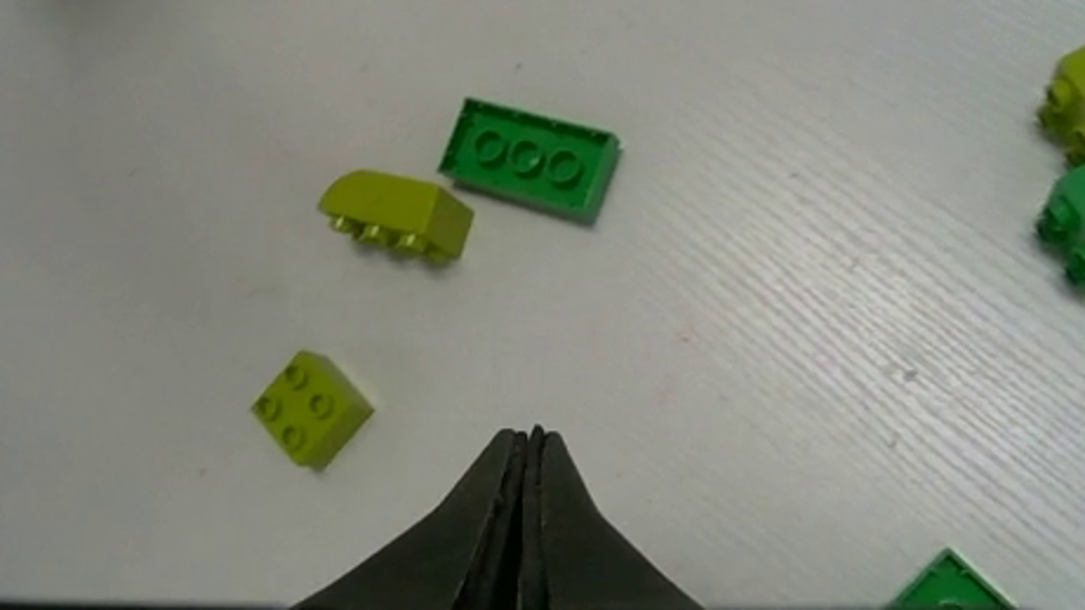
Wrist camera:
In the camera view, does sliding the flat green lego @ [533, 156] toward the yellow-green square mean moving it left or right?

left

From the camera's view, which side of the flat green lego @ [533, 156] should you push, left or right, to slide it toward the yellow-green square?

right

